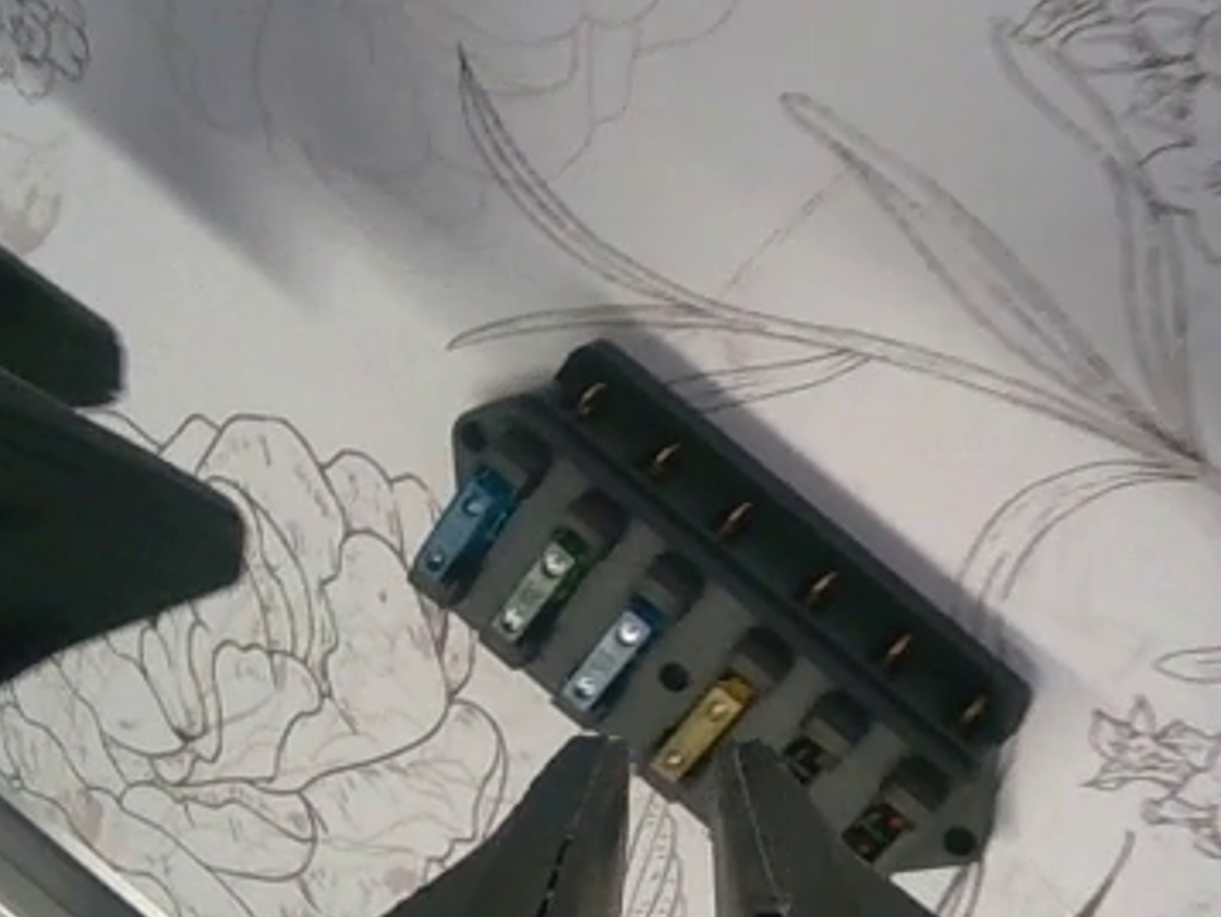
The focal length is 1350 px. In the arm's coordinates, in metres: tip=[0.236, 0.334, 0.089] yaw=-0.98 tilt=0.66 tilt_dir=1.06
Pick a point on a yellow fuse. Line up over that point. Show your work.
Yellow fuse: at (733, 699)
Going straight down, the gripper lands at: (784, 610)
Gap right in the image ≈ -0.007 m
Gap up in the image ≈ -0.014 m
Image right, in the arm's axes = (cos(yaw), sin(yaw)) = (cos(-0.98), sin(-0.98)) = (0.557, -0.830)
Image up, in the arm's axes = (-sin(yaw), cos(yaw)) = (0.830, 0.557)
Move = gap right × image right + gap up × image up = -0.007 × (0.557, -0.830) + (-0.014) × (0.830, 0.557) = (-0.016, -0.002) m
Target = tip + move = (0.236, 0.334) + (-0.016, -0.002) = (0.220, 0.332) m
Length of the move = √((-0.016)² + (-0.002)²) = 0.016 m
Already lined up (within 0.02 m)? 0.016 < 0.02, so yes
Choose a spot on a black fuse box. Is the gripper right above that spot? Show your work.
Black fuse box: at (620, 549)
Going straight down, the gripper lands at: (784, 610)
Gap right in the image ≈ -0.025 m
Gap up in the image ≈ 0.007 m
Image right, in the arm's axes = (cos(yaw), sin(yaw)) = (cos(-0.98), sin(-0.98)) = (0.557, -0.830)
Image up, in the arm's axes = (-sin(yaw), cos(yaw)) = (0.830, 0.557)
Move = gap right × image right + gap up × image up = -0.025 × (0.557, -0.830) + 0.007 × (0.830, 0.557) = (-0.008, 0.025) m
Target = tip + move = (0.236, 0.334) + (-0.008, 0.025) = (0.228, 0.359) m
Length of the move = √((-0.008)² + 0.025²) = 0.026 m
Lined up (within 0.02 m)? 0.026 ≥ 0.02, so no
